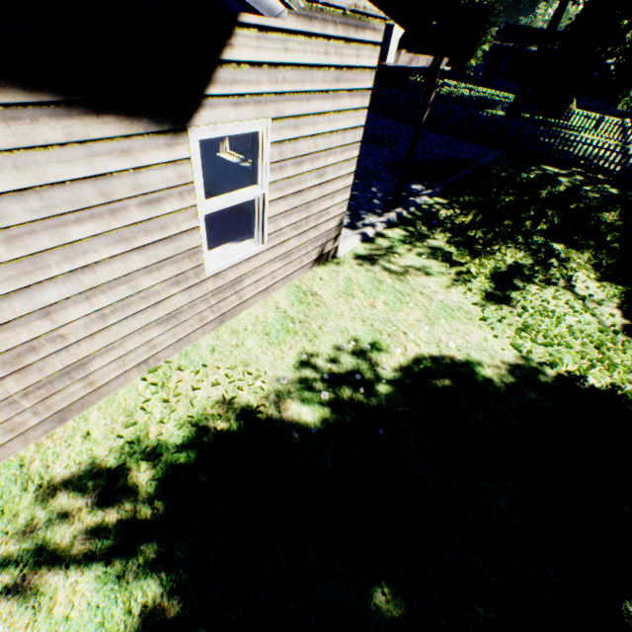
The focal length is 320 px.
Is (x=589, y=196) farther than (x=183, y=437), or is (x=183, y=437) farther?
(x=589, y=196)

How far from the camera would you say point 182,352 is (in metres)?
4.17

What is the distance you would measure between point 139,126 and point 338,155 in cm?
300

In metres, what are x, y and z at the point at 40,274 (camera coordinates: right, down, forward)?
(-2.11, -0.32, 2.43)

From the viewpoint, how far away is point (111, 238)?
8.90ft

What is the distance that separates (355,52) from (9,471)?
5851mm

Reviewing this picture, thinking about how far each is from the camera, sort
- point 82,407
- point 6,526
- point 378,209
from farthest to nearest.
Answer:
1. point 378,209
2. point 82,407
3. point 6,526

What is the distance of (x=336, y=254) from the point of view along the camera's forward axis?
21.0 ft

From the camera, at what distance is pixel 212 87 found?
2.75m

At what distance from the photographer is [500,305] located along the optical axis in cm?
593

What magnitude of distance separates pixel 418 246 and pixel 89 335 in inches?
251

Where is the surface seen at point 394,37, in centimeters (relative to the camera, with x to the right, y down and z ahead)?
(107, -379, 429)

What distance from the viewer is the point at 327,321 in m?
4.97

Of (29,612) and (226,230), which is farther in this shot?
(226,230)

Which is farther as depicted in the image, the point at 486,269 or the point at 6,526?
the point at 486,269

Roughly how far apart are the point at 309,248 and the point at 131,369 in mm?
3246

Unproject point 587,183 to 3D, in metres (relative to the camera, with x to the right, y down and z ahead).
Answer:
(11.42, -5.60, 13.31)

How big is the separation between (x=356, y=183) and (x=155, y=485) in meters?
9.13

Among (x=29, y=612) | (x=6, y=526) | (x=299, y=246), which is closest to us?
(x=29, y=612)

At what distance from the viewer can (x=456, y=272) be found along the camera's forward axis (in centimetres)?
654

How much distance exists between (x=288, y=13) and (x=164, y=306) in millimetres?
3153

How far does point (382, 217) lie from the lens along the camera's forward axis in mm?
7969

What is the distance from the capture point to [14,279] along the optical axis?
231 cm
